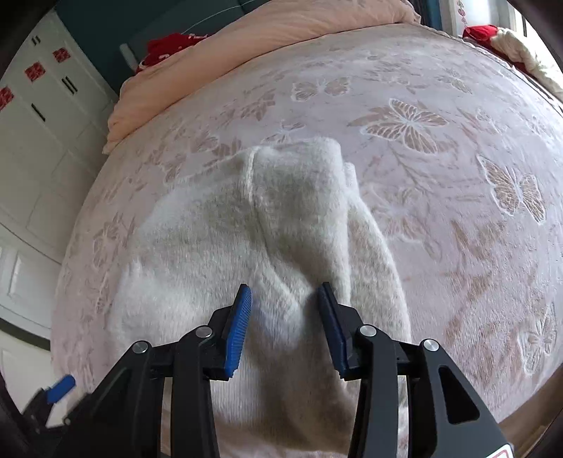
(1) What is the distance between the garment at pixel column 267, row 225 and point column 121, row 153, measured point to point, in cm?
Solution: 90.1
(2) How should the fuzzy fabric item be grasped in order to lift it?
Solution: Gently pinch a raised fold.
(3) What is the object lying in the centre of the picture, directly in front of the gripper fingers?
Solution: It is a soft, fuzzy, pale fabric item that appears to be loosely folded.
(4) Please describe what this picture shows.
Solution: The picture shows black gripper fingers with blue tips over a fuzzy, pale fabric item on a bed with a butterfly-and-floral-patterned cover, with peach fabric and white cabinets behind.
(5) How far off is point column 390, row 280 from whoever took this picture, in cm?
Solution: 12.3
